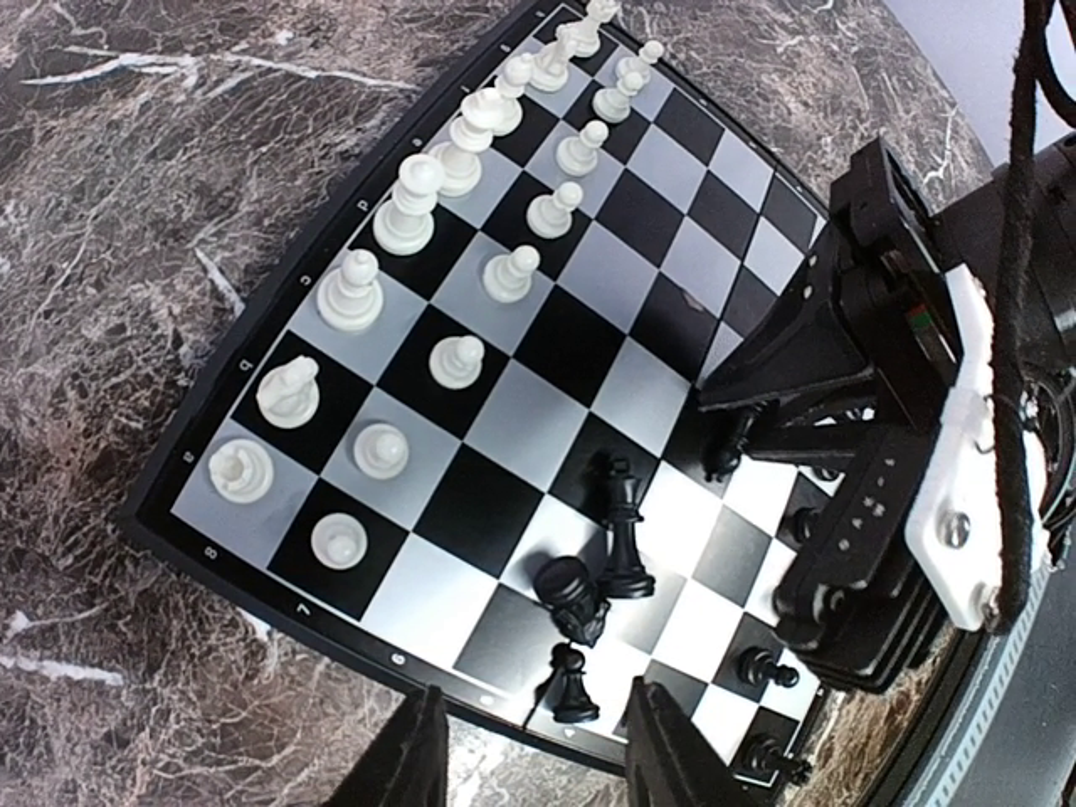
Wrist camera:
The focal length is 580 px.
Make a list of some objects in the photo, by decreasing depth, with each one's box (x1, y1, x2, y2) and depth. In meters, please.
- white chess piece: [592, 72, 644, 124]; 0.207 m
- white chess piece: [615, 40, 666, 86]; 0.204 m
- white chess piece: [556, 121, 610, 177]; 0.196 m
- white chess piece: [531, 25, 578, 92]; 0.193 m
- white chess piece: [526, 182, 583, 240]; 0.188 m
- white chess piece: [483, 245, 541, 304]; 0.179 m
- white chess piece: [429, 336, 484, 390]; 0.170 m
- white chess piece: [493, 54, 535, 136]; 0.167 m
- white chess piece: [373, 155, 446, 257]; 0.166 m
- white chess piece: [353, 424, 409, 481]; 0.161 m
- chess board: [123, 0, 825, 770]; 0.160 m
- white chess piece: [316, 249, 383, 333]; 0.154 m
- white chess piece: [311, 513, 368, 570]; 0.152 m
- white chess piece: [208, 439, 274, 504]; 0.145 m
- white chess piece: [256, 356, 319, 429]; 0.141 m

